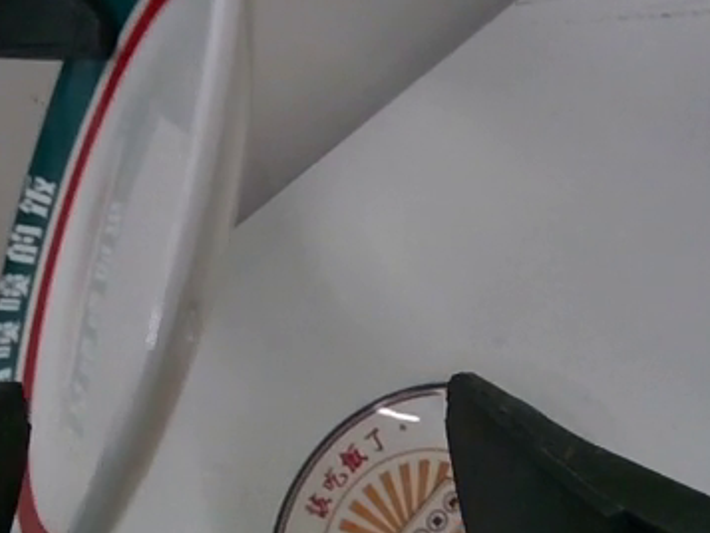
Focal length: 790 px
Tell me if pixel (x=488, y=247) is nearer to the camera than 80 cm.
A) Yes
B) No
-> A) Yes
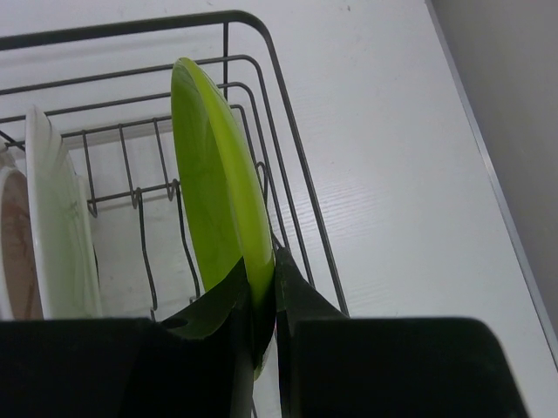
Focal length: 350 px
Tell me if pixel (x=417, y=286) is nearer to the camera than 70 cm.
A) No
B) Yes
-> B) Yes
